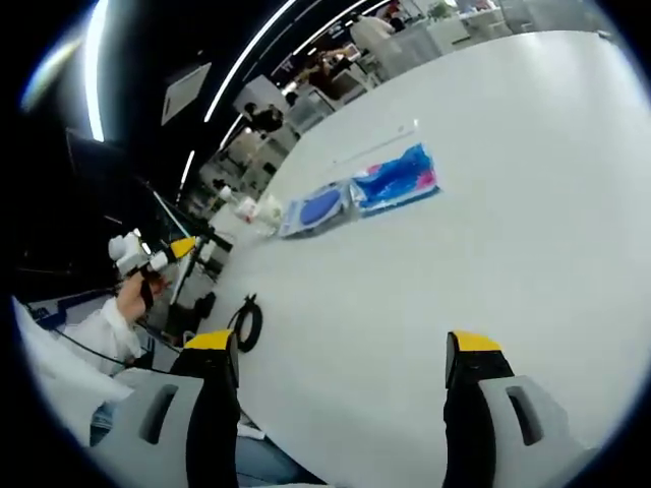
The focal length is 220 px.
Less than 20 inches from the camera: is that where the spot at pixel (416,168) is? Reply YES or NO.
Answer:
YES.
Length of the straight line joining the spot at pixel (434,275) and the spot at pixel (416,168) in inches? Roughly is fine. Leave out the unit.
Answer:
6
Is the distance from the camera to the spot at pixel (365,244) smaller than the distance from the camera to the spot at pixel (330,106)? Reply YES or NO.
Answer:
YES.
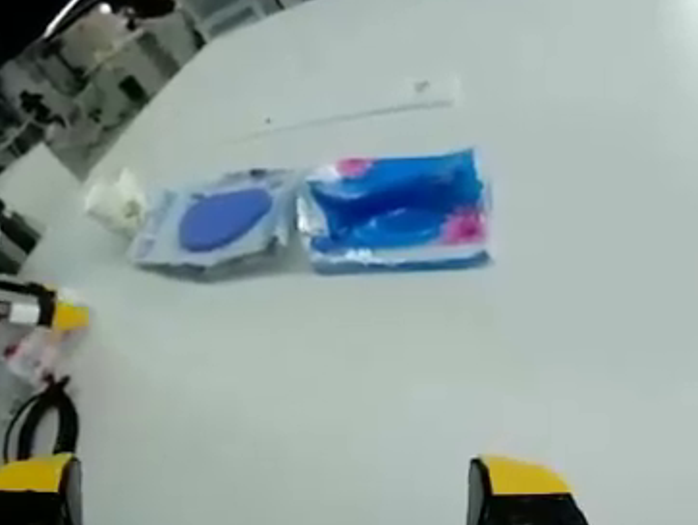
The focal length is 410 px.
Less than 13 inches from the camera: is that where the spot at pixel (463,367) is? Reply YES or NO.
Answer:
YES.
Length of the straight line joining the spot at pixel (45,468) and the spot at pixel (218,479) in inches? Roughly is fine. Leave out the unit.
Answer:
6
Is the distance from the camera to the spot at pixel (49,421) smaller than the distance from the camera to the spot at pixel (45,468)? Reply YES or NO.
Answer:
NO.
